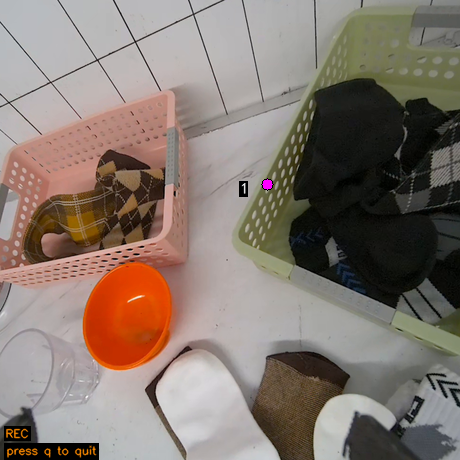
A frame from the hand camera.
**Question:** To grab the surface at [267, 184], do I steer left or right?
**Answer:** The surface at [267, 184] lies to the gripper's right.

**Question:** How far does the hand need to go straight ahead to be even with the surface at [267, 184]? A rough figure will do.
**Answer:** In the pointing direction, the distance still to close between the jaws and the surface at [267, 184] is 0.25 metres.

